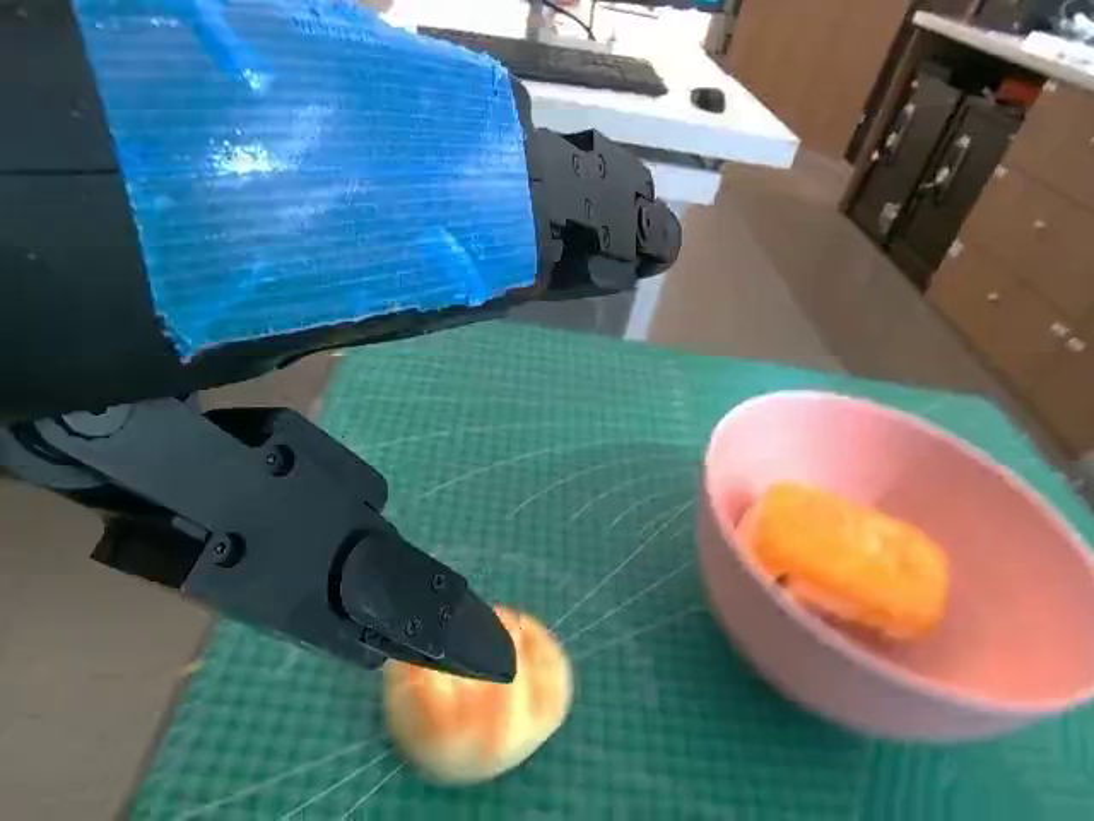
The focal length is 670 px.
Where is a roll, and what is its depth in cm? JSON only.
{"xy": [486, 695], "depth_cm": 25.7}
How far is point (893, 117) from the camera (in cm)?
303.0
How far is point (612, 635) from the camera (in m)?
0.352
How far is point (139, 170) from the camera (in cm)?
5.2
